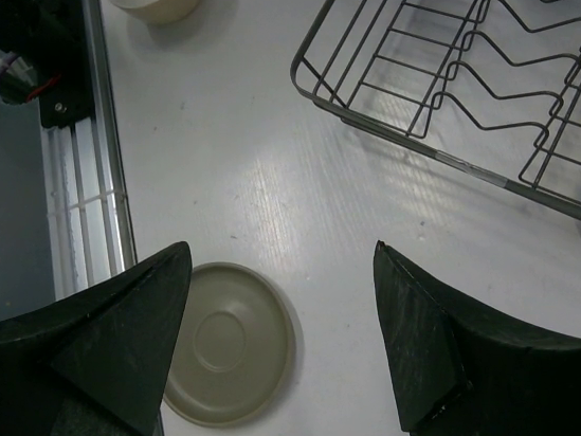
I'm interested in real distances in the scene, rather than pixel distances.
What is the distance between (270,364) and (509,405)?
0.338 meters

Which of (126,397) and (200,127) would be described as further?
(200,127)

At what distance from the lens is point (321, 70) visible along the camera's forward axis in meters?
0.425

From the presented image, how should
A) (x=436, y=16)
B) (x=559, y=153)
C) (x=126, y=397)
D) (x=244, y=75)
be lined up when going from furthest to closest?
(x=244, y=75) > (x=436, y=16) > (x=559, y=153) > (x=126, y=397)

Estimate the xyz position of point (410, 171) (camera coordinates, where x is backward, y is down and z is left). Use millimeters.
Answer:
(-380, -42, -110)

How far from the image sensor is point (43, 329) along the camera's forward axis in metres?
0.072

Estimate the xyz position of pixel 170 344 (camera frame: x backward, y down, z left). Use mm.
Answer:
(-128, 38, 36)

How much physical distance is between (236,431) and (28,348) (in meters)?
0.361

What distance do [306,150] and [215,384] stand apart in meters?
0.236

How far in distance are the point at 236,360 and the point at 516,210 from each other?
0.917 ft

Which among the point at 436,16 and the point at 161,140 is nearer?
the point at 436,16

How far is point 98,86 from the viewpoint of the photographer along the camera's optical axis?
0.496 m

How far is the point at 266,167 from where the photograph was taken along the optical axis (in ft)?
1.381

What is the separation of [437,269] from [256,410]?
19.7 cm

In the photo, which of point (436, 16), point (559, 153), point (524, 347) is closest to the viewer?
point (524, 347)

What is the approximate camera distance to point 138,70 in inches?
19.39

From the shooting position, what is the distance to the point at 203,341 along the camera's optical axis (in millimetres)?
398

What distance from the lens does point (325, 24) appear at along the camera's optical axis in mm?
432

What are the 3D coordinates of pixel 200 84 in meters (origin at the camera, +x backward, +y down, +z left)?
(-0.463, -0.151, 0.101)

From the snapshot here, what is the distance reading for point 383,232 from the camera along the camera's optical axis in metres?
0.376

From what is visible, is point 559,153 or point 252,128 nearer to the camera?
point 559,153

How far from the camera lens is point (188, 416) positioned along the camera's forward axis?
38.1 centimetres

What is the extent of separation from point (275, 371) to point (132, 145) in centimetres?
29.3
